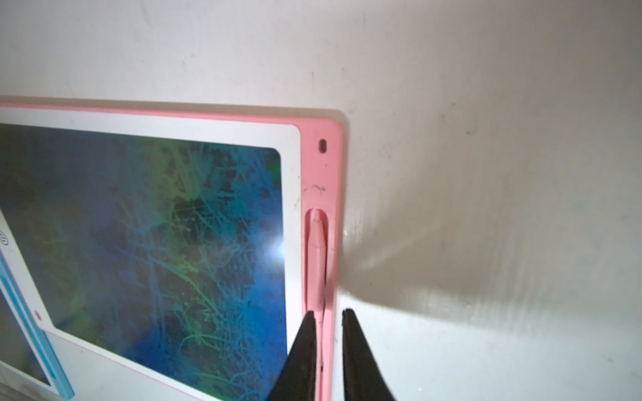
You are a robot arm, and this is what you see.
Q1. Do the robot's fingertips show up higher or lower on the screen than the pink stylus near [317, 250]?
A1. lower

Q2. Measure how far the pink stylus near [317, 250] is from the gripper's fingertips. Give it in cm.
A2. 3

